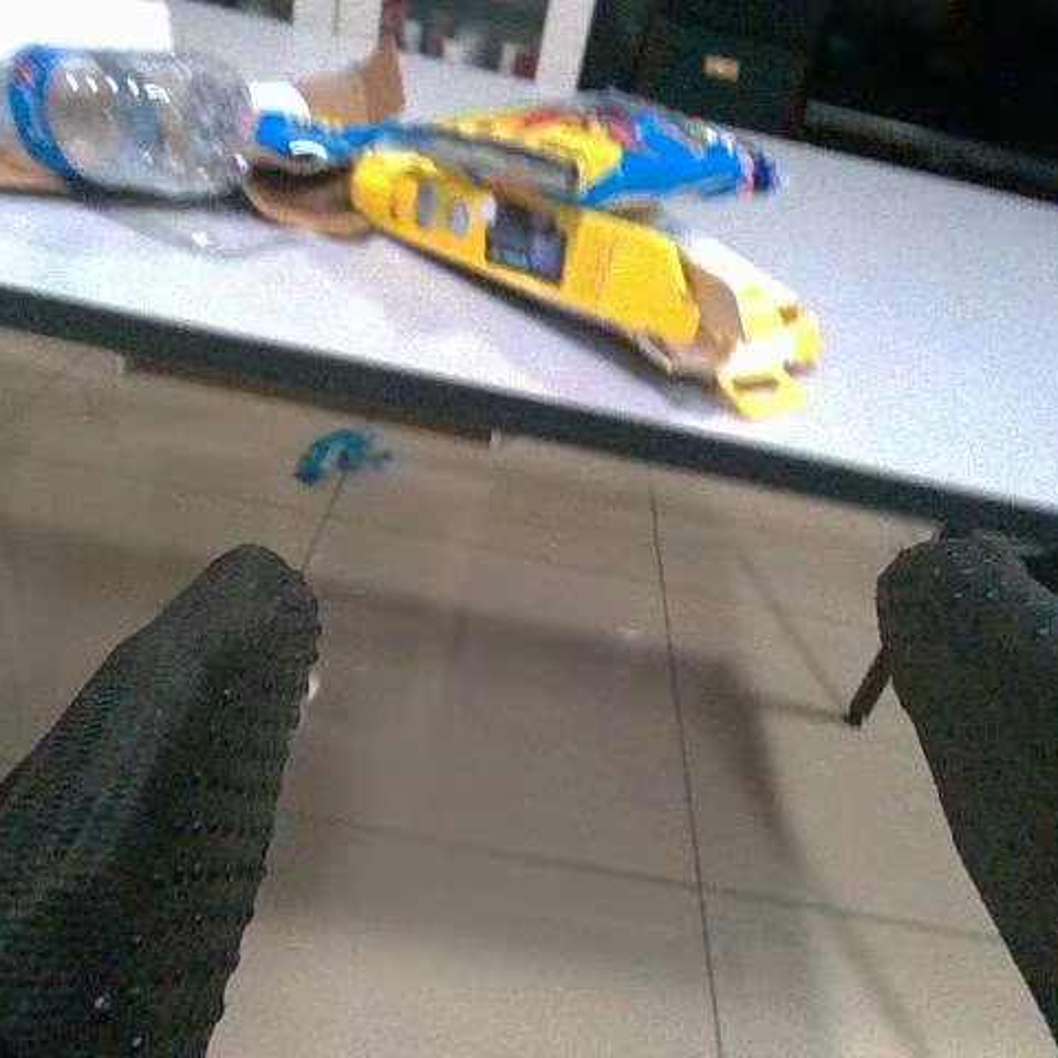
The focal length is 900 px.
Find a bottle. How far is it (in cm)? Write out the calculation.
Position in the image: (155, 122)
Opposite edges: (87, 182), (104, 51)
Size in the image = √((104 - 87)² + (182 - 51)²) = 132 px
Real size ≈ 4.7 cm
Depth = focal length × real size / size in the image = 900 × 4.7 / 132 = 32.0 cm
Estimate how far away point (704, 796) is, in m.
1.05
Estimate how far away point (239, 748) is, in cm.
7.6
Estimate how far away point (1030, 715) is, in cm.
7.2
